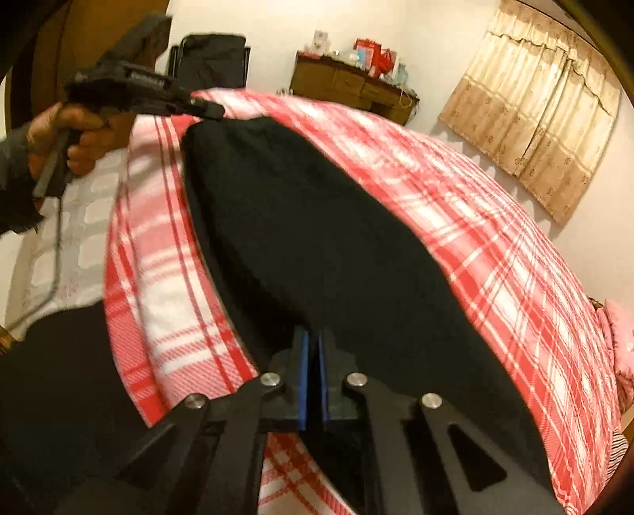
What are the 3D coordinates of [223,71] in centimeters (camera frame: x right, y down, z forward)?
(-61.0, -142.1, 121.9)

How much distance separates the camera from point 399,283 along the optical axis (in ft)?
0.500

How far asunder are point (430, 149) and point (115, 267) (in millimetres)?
800

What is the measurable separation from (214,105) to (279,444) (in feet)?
0.953

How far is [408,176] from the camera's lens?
0.375 m

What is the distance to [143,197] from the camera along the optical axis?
0.607 ft

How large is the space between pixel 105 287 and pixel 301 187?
19.1 centimetres

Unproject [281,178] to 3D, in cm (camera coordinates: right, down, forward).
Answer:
(-2.3, -7.7, 19.4)

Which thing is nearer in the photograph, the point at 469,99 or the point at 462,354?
the point at 462,354

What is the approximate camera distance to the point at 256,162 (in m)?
0.203

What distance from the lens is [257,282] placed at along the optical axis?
0.435 feet

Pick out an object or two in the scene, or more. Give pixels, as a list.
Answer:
- dark chair [210,60]

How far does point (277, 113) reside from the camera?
0.353m

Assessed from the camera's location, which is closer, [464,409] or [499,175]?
[464,409]

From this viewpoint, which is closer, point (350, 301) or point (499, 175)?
point (350, 301)

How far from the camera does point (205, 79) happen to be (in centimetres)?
119.7

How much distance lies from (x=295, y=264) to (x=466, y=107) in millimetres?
2454

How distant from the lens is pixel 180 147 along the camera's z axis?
0.742 feet
